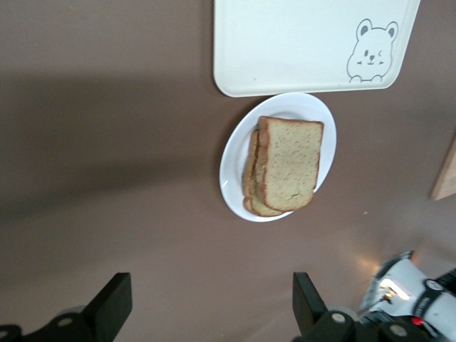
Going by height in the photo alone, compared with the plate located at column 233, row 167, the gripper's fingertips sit lower.
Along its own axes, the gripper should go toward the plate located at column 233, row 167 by 1 cm to the right and 5 cm up.
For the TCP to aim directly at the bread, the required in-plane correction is 10 cm to the right and 6 cm up.
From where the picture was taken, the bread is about 42 cm away.
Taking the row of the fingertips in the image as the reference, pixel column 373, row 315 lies below it.
